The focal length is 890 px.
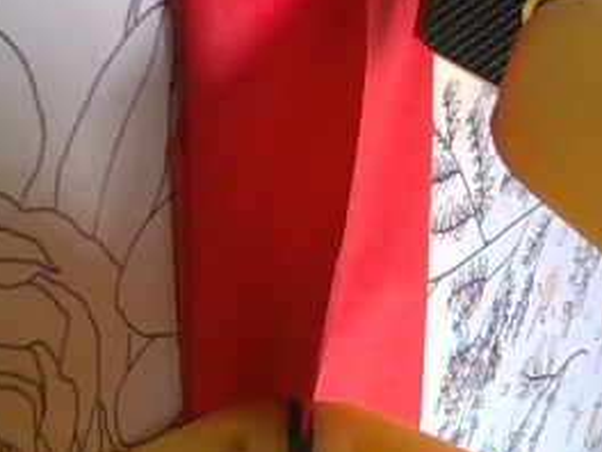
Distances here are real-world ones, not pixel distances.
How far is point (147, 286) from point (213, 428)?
0.01m

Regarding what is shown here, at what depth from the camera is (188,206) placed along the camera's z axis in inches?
3.18

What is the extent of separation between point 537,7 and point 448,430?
0.11 m

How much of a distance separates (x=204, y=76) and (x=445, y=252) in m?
0.08

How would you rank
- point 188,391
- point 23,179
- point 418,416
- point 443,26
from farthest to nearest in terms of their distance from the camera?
1. point 418,416
2. point 443,26
3. point 188,391
4. point 23,179

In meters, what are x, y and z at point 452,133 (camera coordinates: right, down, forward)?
(0.023, -0.014, 0.135)

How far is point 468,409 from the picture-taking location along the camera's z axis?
18.0cm

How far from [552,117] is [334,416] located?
1.37 inches

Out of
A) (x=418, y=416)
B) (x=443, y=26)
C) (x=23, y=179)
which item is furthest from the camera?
(x=418, y=416)

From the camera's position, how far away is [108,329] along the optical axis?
7.7cm

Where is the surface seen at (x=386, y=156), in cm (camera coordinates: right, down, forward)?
(1.1, -0.9, 11.2)

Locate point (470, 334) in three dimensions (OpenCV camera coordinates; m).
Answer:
(0.031, 0.020, 0.169)

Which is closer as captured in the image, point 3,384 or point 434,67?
point 3,384

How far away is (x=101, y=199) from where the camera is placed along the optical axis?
0.07 m

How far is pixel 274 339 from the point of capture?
9.4 centimetres

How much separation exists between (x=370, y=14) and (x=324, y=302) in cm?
3.2

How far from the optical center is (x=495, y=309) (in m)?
0.18

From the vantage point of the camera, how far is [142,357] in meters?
0.08

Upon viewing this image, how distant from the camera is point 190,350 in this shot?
0.286 ft

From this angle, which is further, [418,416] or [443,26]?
[418,416]

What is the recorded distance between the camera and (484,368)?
183 millimetres

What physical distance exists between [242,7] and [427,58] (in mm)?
43
